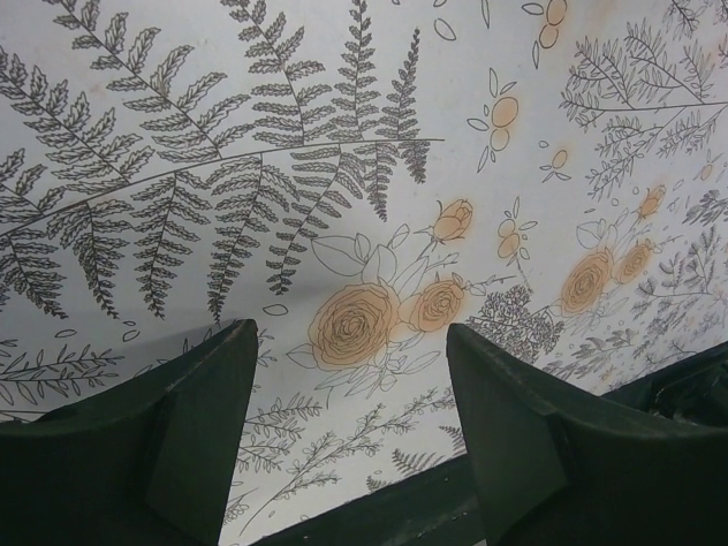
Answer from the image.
In this photo, of the floral worktop seen at [342, 135] and the spot at [96, 166], the one closer to the camera is the spot at [96, 166].
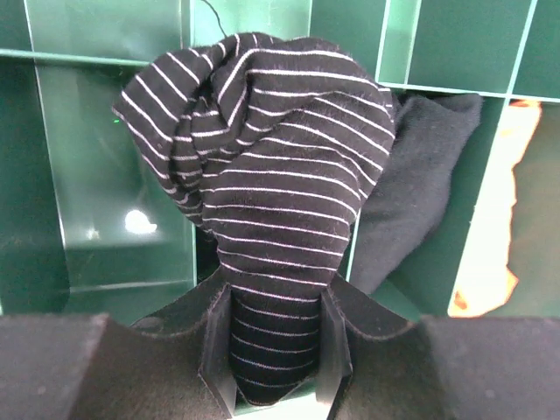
In this photo, of the underwear seen at [270, 200] and the spot at [153, 43], the one closer to the camera is the underwear seen at [270, 200].
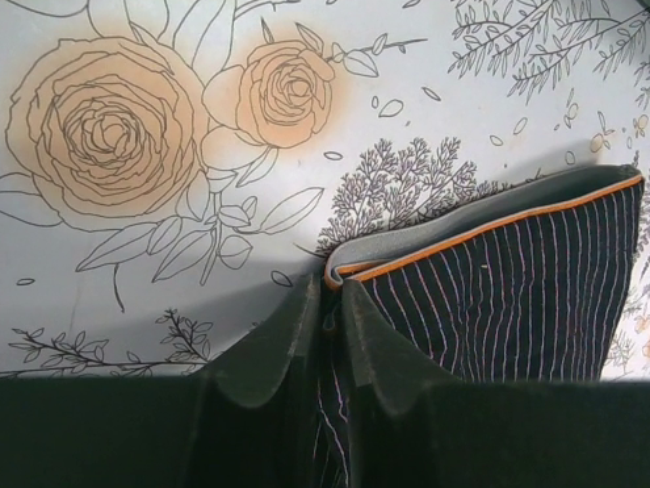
In this photo, of the spot at [423, 86] and the spot at [489, 442], the one closer to the camera is the spot at [489, 442].
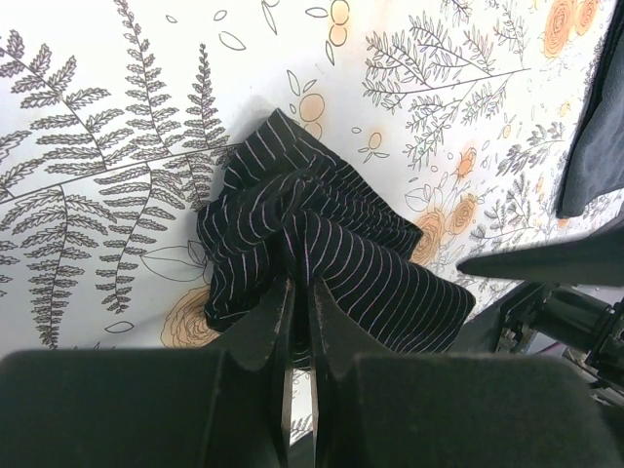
In this photo, of the spot at [371, 361] and the spot at [100, 238], the one closer to the camera is the spot at [371, 361].
